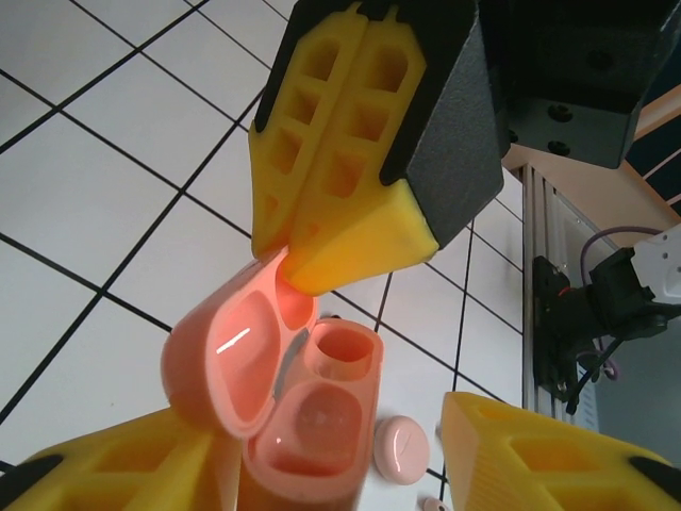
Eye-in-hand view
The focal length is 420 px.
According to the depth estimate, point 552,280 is 57.8 centimeters from the camera.
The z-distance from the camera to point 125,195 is 29.8 centimeters.
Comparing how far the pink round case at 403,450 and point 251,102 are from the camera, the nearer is the pink round case at 403,450.
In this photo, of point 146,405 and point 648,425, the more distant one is point 648,425.
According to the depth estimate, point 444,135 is 8.9 centimeters from the camera.
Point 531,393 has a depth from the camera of 46.0 centimeters.
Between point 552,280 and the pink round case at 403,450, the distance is 37.4 centimeters.
